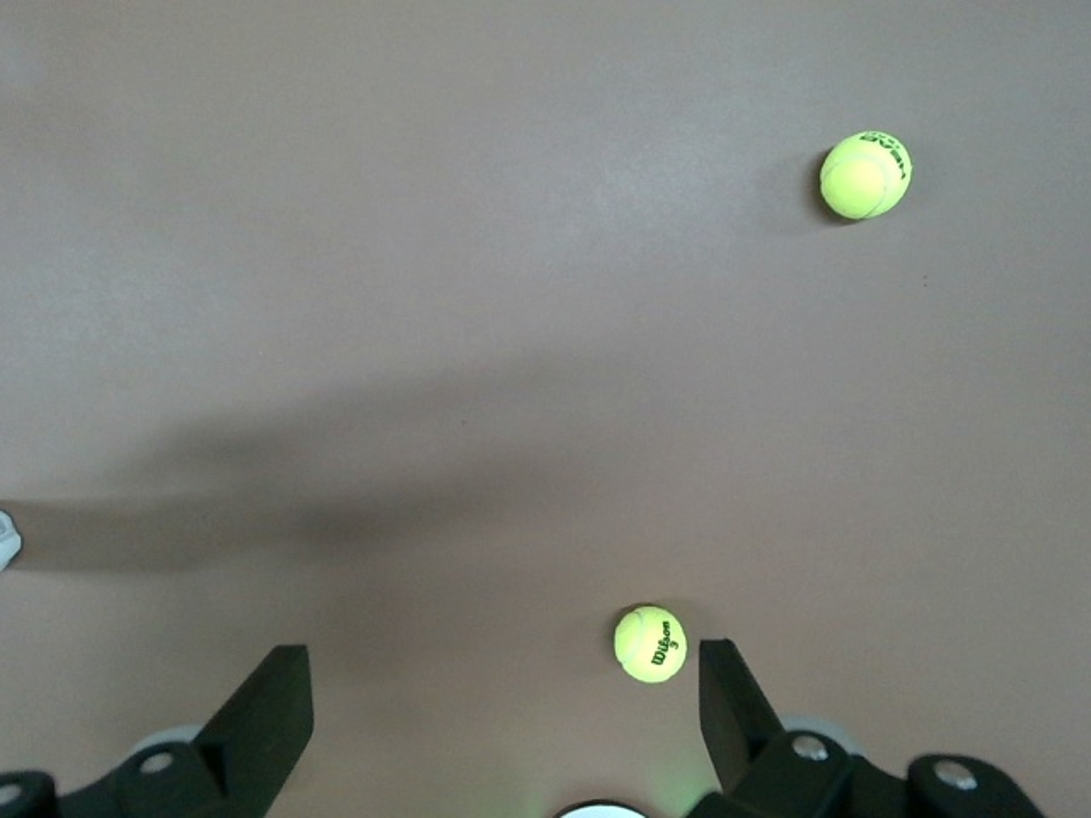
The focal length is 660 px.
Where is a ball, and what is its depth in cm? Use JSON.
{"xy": [865, 174], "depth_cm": 51.1}
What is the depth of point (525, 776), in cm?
70.2
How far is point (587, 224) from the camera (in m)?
0.58
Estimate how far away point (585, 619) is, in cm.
66.1
